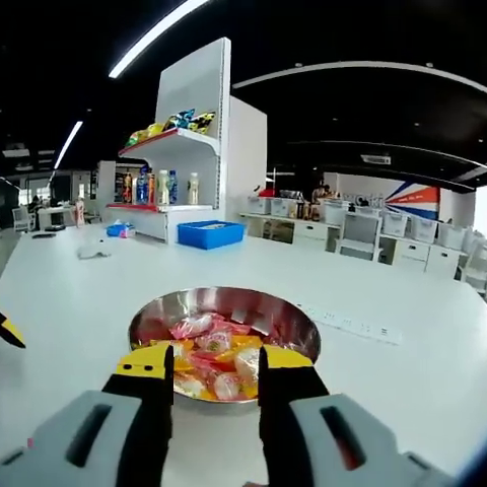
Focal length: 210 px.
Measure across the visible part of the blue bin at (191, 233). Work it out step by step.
Actual span ≈ 31.4 cm
Edges: (178, 234), (242, 234)
Span in the image = 242 - 178 = 64 px
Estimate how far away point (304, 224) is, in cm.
221.7
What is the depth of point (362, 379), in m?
0.200
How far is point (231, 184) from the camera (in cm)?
284.5
